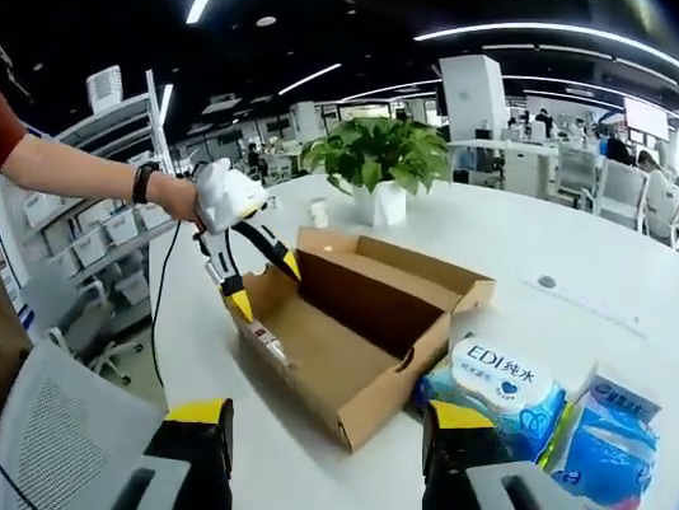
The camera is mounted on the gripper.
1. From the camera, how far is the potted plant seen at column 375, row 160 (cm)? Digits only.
61.2
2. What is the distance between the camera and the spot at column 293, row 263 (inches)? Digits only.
15.5
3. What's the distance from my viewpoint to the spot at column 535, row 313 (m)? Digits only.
0.328
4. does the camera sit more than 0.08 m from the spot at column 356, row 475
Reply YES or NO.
YES.
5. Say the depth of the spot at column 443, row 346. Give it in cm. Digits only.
26.3
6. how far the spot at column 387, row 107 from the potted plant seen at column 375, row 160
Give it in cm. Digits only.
590.6
